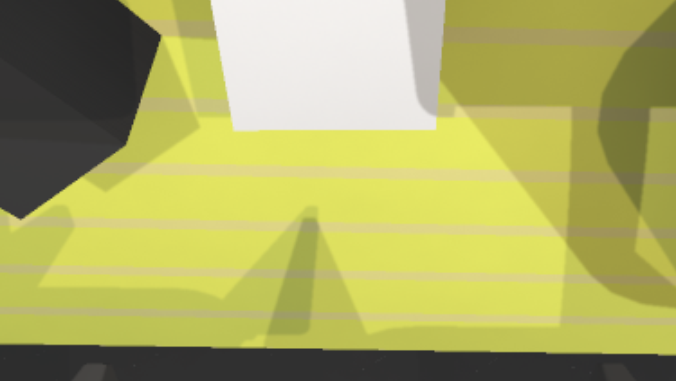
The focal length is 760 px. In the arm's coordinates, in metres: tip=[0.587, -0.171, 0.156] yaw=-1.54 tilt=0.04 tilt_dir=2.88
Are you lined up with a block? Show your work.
Block: pixel (330, 11)
Where the gripper would land: (359, 74)
Offset right in the image ≈ -0.005 m
Offset up in the image ≈ 0.017 m
Image right, in the arm's axes = (cos(yaw), sin(yaw)) = (cos(-1.54), sin(-1.54)) = (0.031, -1.000)
Image up, in the arm's axes = (-sin(yaw), cos(yaw)) = (1.000, 0.031)
Move = offset right × image right + offset up × image up = -0.005 × (0.031, -1.000) + 0.017 × (1.000, 0.031) = (0.017, 0.006) m
New position = tip + move = (0.587, -0.171) + (0.017, 0.006) = (0.604, -0.165) m
Length of the move = √(0.017² + 0.006²) = 0.018 m
Lined up (within 0.02 m)? 0.018 < 0.02, so yes
